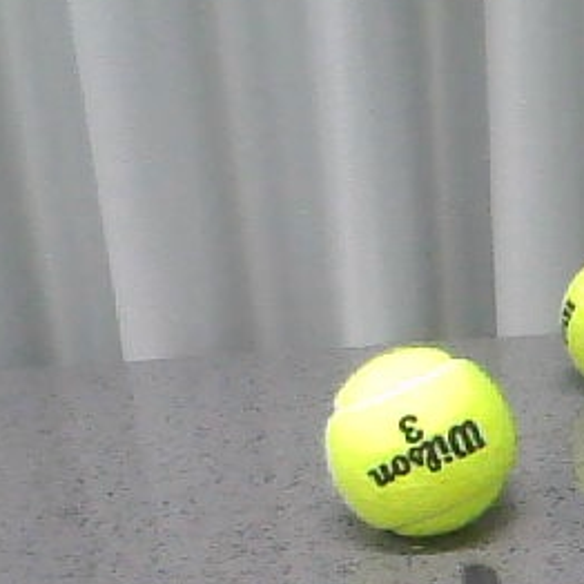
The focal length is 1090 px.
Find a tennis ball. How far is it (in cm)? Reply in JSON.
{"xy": [422, 442], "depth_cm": 36.4}
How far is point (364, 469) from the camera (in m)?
0.368
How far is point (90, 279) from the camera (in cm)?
66.7
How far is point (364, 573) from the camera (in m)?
0.370
